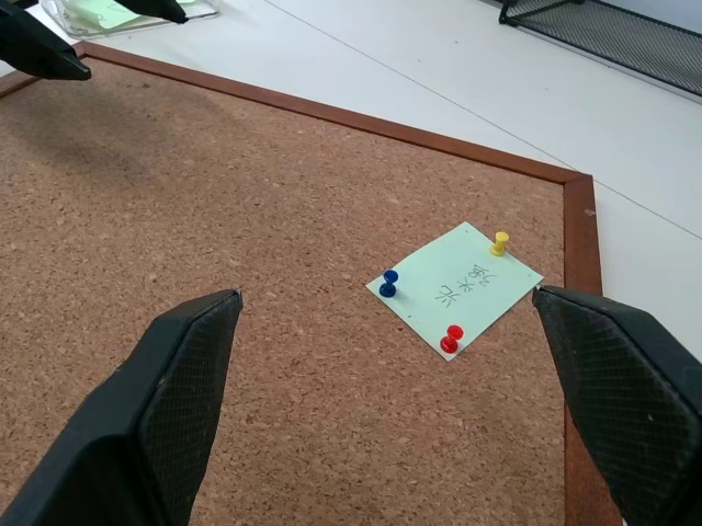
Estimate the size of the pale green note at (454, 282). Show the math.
Physical span ~ 5.1 cm
Endpoints: (423, 247), (492, 324)
Span in the image = sqrt((492 - 423)**2 + (324 - 247)**2) = 103 px
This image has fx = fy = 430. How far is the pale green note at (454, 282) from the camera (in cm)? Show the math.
Distance = focal length * physical span / span in the image = 430 * 5.1 / 103 = 21.3 cm
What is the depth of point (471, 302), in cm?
19.6
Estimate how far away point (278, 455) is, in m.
0.144
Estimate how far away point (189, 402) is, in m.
0.072
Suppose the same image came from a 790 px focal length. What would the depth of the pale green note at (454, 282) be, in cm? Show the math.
Distance = focal length * physical span / span in the image = 790 * 5.1 / 103 = 39.1 cm
